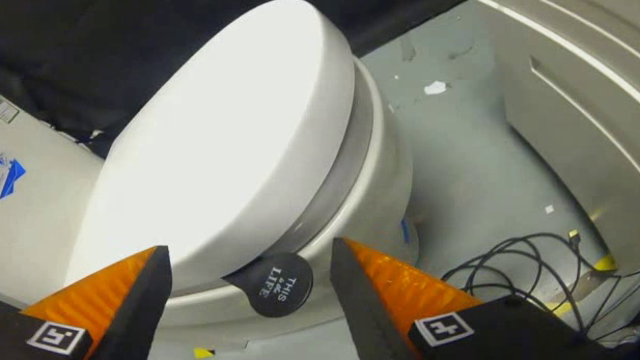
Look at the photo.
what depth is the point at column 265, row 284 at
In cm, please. 18.3
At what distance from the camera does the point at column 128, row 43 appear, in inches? 37.5
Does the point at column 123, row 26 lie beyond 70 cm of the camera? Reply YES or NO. YES
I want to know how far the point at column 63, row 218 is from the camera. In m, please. 0.420
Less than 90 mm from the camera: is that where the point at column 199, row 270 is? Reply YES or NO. NO
